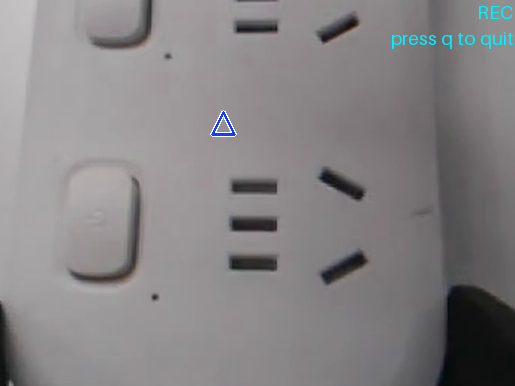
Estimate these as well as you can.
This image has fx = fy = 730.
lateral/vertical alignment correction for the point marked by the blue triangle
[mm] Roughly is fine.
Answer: Left by 0 millimetres and up by 38 millimetres.
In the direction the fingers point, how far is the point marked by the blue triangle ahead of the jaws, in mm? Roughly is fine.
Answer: 15 millimetres.
